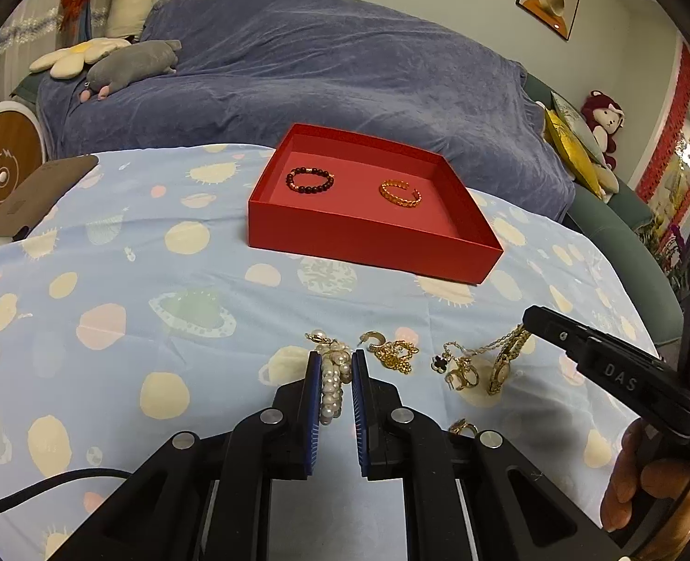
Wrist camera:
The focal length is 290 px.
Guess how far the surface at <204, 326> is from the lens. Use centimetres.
Approximately 18 centimeters.

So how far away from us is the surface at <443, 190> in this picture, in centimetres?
I'd estimate 39 centimeters.

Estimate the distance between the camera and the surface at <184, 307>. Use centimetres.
I'd estimate 19 centimeters.

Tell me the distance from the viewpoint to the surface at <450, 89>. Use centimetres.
Looks like 103 centimeters.

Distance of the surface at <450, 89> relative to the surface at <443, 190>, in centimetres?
Straight line: 103 centimeters.

